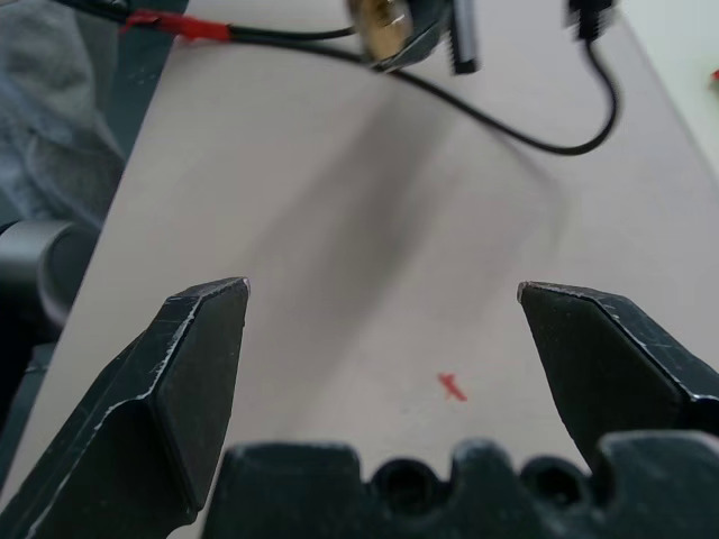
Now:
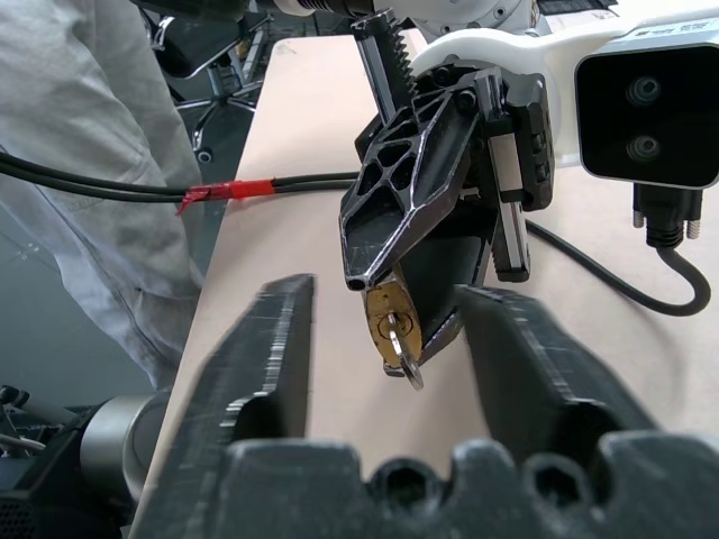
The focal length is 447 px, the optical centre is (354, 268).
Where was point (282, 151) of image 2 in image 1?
out of view
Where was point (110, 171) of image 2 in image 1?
out of view
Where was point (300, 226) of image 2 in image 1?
[239, 66]
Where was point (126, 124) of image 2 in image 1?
out of view
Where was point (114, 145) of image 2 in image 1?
out of view
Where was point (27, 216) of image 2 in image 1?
out of view
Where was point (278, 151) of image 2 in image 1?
out of view
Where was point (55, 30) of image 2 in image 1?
out of view
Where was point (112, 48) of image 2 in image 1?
out of view
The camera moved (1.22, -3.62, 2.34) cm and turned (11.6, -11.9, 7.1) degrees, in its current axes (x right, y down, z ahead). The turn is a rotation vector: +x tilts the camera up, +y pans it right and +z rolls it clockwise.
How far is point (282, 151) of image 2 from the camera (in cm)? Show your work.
Match in image 1: out of view, so can't triangulate
Depth by eye ~ 36.3 cm
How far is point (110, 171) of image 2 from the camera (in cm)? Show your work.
Match in image 1: out of view, so can't triangulate
Depth by eye ~ 50.0 cm
